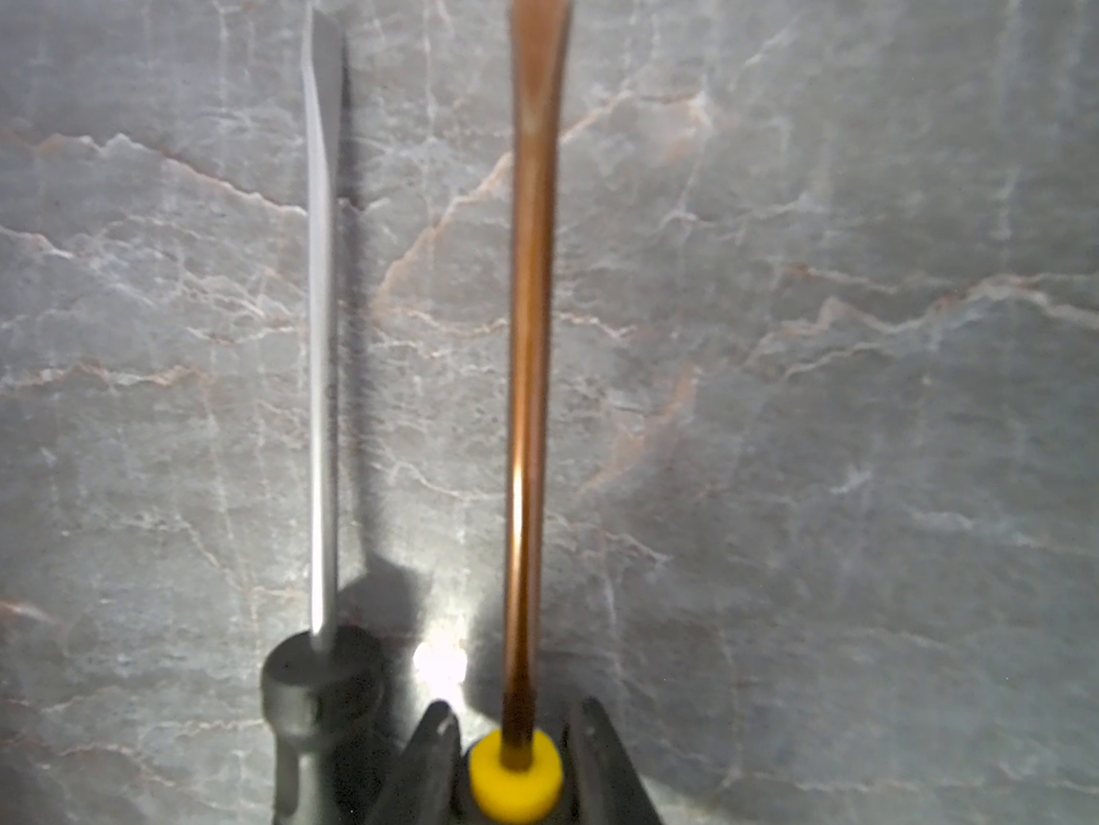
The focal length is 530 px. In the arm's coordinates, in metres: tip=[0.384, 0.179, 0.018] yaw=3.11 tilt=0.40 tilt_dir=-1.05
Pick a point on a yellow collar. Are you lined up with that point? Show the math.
Yellow collar: pixel (516, 790)
Where the gripper would land: (508, 739)
Gap right in the picture ≈ 0.006 m
Gap up in the picture ≈ 0.006 m, after correcting for the viewing angle (in raw pixels, the point is below the landing spot)
Picture right, in the arm's axes = (cos(yaw), sin(yaw)) = (cos(3.11), sin(3.11)) = (-1.000, 0.032)
Picture up, in the arm's axes = (-sin(yaw), cos(yaw)) = (-0.032, -1.000)
Move = gap right × picture right + gap up × picture up = 0.006 × (-1.000, 0.032) + 0.006 × (-0.032, -1.000) = (-0.006, -0.006) m
New position = tip + move = (0.384, 0.179) + (-0.006, -0.006) = (0.378, 0.173) m
Distance to move = √((-0.006)² + (-0.006)²) = 0.008 m
Lined up (within 0.02 m)? 0.008 < 0.02, so yes
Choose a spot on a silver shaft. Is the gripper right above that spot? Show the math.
Silver shaft: pixel (323, 340)
Where the gripper would land: (508, 739)
Gap right in the picture ≈ -0.034 m
Gap up in the picture ≈ 0.066 m
Picture right, in the arm's axes = (cos(yaw), sin(yaw)) = (cos(3.11), sin(3.11)) = (-1.000, 0.032)
Picture up, in the arm's axes = (-sin(yaw), cos(yaw)) = (-0.032, -1.000)
Move = gap right × picture right + gap up × picture up = -0.034 × (-1.000, 0.032) + 0.066 × (-0.032, -1.000) = (0.032, -0.067) m
New position = tip + move = (0.384, 0.179) + (0.032, -0.067) = (0.416, 0.112) m
Distance to move = √(0.032² + (-0.067)²) = 0.074 m
Lined up (within 0.02 m)? 0.074 ≥ 0.02, so no
